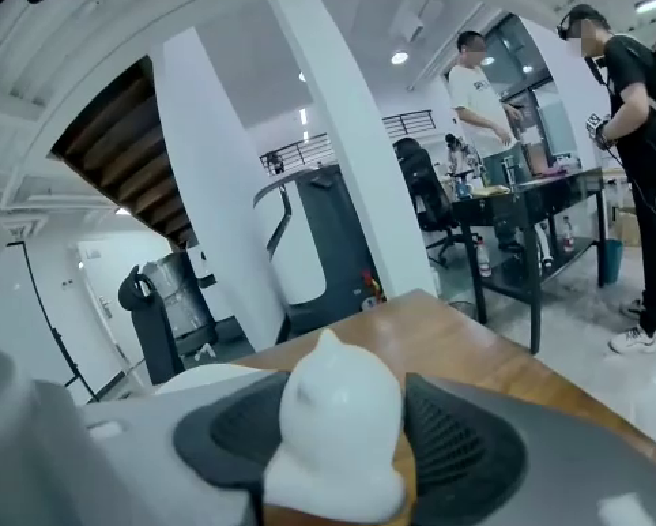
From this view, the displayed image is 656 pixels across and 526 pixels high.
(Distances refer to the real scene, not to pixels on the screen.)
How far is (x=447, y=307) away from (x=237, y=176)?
2144mm

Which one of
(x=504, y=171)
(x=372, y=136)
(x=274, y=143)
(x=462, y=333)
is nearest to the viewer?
(x=462, y=333)

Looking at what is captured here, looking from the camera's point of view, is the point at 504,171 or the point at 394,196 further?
the point at 504,171

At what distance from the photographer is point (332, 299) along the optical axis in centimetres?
133.6

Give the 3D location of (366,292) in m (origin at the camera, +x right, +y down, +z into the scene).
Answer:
(0.254, 0.193, 1.318)

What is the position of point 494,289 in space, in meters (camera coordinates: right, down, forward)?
(0.961, 0.147, 0.961)

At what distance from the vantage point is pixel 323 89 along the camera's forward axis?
75.5 cm

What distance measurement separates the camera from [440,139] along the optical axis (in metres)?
6.039

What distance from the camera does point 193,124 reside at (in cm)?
121.4

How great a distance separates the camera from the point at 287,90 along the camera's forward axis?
4.643m

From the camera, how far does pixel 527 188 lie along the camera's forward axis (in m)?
0.595

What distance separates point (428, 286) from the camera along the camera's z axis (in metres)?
0.911

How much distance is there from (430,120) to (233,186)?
24.746 ft

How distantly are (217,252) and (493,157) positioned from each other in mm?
1782

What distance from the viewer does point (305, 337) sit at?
0.486 metres

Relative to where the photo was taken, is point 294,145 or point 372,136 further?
point 294,145

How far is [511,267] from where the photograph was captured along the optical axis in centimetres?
102.5

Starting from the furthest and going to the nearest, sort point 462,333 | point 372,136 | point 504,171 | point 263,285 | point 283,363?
point 263,285, point 504,171, point 372,136, point 283,363, point 462,333

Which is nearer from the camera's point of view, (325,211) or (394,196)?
(394,196)

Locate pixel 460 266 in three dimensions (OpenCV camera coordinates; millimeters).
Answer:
(1200, 23, 1639)

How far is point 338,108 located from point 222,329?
6.305 feet

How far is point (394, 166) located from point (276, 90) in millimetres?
5846

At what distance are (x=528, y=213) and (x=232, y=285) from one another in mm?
1471
